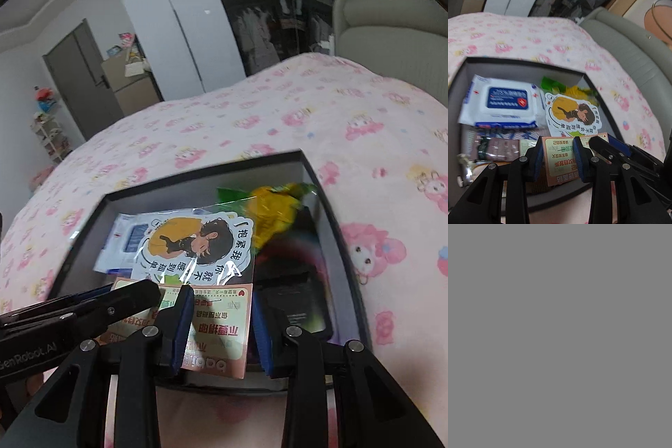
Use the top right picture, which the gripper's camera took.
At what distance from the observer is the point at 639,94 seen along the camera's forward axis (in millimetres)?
477

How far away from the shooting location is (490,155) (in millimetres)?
116

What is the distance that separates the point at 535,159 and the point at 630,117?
0.36 m

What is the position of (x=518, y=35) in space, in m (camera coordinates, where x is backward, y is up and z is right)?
(-0.434, 0.420, -0.222)

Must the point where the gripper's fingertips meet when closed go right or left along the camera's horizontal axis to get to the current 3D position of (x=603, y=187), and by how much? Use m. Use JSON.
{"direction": "right", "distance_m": 0.028}

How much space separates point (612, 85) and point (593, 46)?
17.35 inches

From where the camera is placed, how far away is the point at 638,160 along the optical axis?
0.391 feet

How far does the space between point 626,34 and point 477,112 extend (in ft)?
3.48

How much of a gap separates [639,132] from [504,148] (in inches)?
15.39

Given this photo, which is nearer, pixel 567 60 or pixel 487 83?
pixel 487 83

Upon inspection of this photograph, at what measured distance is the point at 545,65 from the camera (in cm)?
21.5

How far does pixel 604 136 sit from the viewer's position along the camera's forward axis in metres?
0.15

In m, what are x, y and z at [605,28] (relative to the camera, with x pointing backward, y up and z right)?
(-0.720, 0.819, 0.450)

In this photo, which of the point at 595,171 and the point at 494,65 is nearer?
the point at 595,171

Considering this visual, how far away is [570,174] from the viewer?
10.3 cm

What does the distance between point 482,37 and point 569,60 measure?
1.430 ft

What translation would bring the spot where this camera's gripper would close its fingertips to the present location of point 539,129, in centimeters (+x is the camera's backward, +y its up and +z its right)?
(-6.0, 0.4, -3.5)

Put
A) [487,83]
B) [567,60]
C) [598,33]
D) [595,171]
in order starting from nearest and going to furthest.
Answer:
[595,171], [487,83], [567,60], [598,33]

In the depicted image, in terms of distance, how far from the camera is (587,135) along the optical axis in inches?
5.34

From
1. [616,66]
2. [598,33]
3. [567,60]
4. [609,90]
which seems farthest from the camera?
[598,33]

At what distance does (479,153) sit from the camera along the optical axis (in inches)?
4.35

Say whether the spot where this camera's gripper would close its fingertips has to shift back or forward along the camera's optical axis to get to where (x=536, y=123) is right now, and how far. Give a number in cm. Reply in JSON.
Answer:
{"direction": "forward", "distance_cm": 4.5}

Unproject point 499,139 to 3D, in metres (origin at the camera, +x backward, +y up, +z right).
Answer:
(-0.136, -0.042, -0.091)

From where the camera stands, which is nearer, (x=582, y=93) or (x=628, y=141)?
(x=582, y=93)

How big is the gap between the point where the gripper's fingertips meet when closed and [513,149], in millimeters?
68

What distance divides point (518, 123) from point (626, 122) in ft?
1.05

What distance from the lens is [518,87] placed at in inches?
7.53
